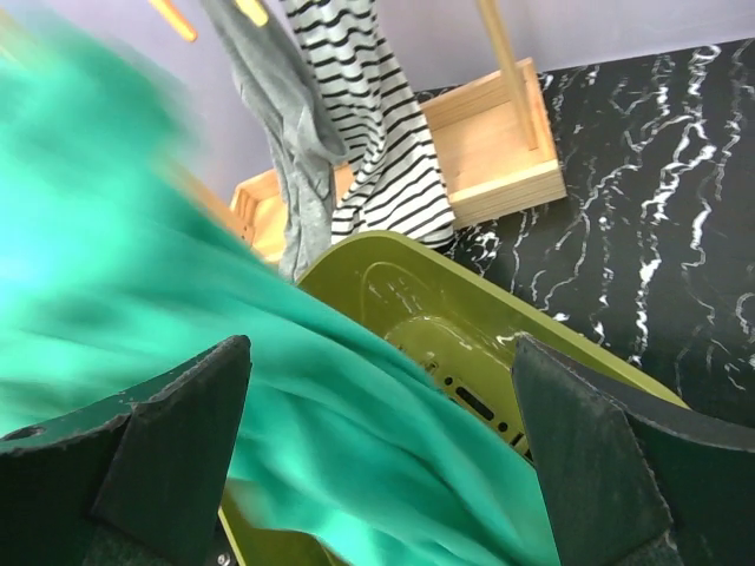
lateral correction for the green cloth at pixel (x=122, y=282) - 3.5in left
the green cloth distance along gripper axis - 0.9in
